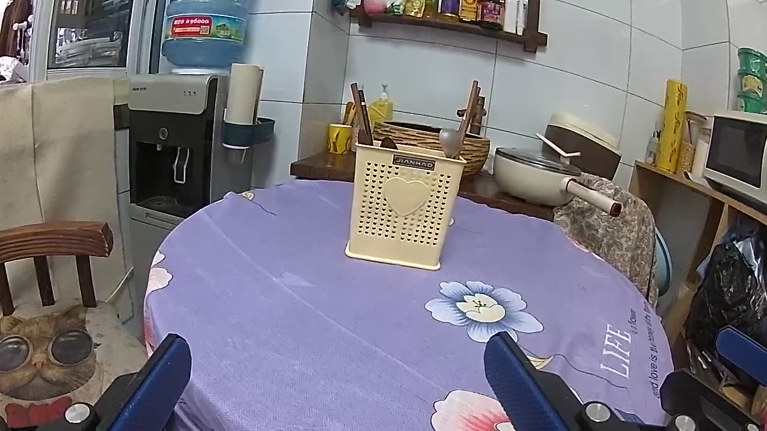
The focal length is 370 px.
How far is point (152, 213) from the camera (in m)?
1.034
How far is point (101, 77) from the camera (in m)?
0.841
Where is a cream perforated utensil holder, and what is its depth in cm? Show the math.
Pixel: (406, 188)
Edge pixels: (393, 263), (412, 146)
Size in pixels = √((412 − 393)² + (263 − 146)²) = 119 px
Physical size ≈ 15.9 cm
Distance = focal length × physical size / size in pixels = 370 × 15.9 / 119 = 49.4 cm
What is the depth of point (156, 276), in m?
0.387
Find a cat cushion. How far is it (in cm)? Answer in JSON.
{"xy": [41, 360], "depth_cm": 33.3}
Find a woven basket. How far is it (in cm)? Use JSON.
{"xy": [416, 135], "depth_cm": 99.1}
